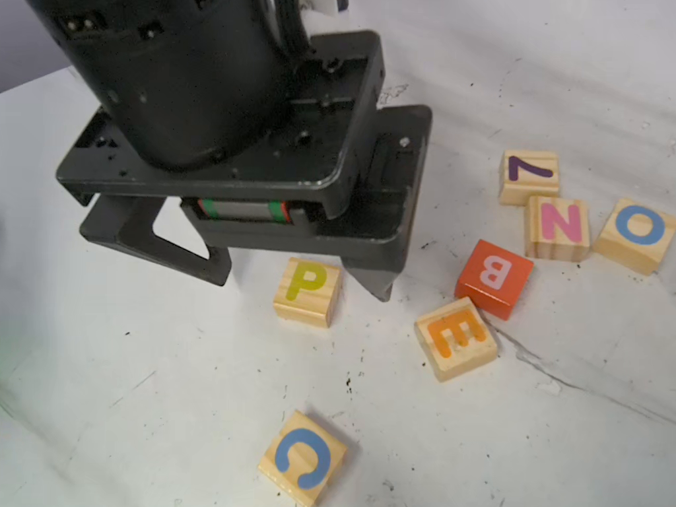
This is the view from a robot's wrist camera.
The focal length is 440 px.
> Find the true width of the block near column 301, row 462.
3.0 centimeters
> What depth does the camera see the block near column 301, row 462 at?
19.6 centimeters
